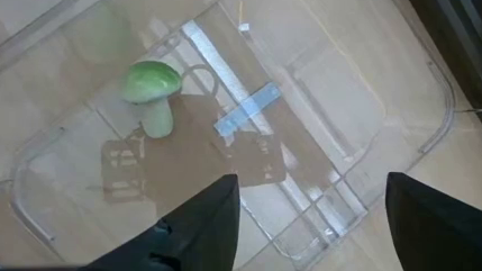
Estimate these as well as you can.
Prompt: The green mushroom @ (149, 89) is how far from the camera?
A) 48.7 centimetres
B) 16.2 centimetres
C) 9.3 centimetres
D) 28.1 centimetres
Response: B

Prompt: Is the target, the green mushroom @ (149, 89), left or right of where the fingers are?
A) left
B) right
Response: A

